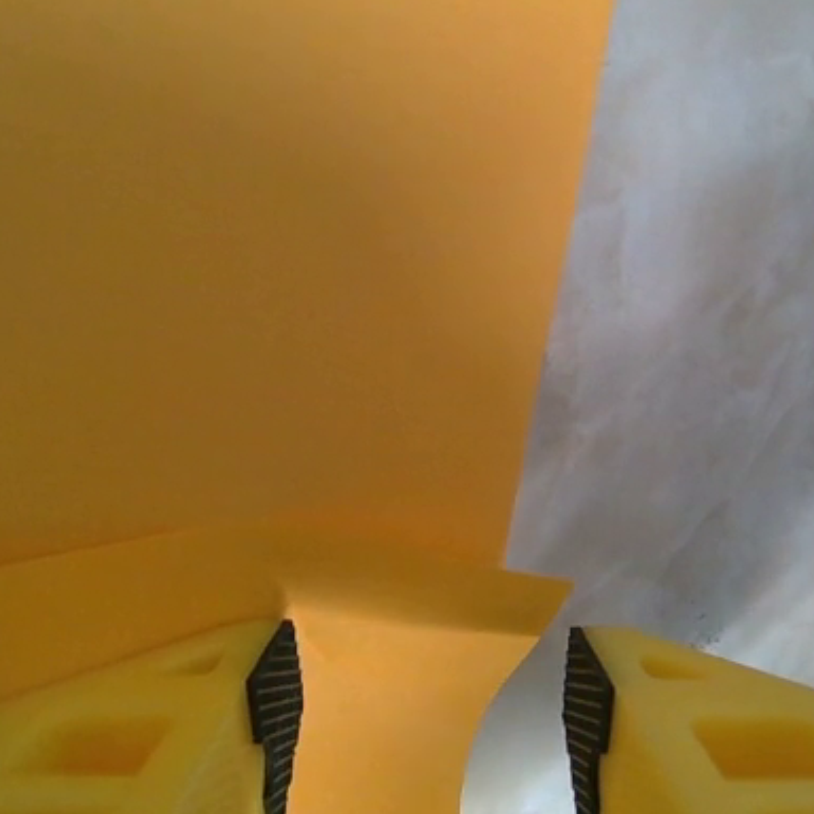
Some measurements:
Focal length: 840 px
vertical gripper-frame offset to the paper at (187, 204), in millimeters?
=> Up: 52 mm.
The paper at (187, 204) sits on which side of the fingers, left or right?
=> Left.
